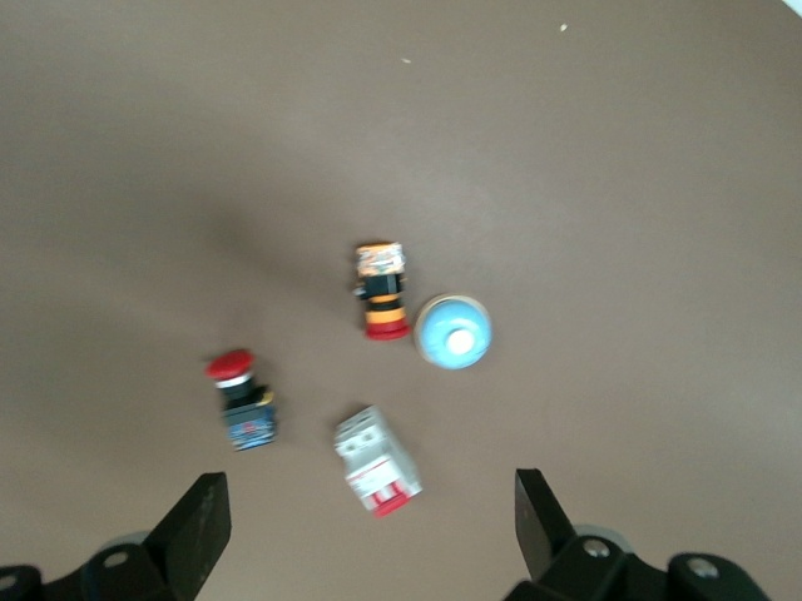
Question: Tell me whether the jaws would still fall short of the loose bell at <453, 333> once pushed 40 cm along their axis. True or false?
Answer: false

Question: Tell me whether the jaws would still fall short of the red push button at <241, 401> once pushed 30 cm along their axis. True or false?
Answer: false

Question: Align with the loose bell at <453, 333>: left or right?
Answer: right

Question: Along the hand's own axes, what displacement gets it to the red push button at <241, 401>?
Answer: left 12.1 cm, then down 4.8 cm, then forward 23.1 cm

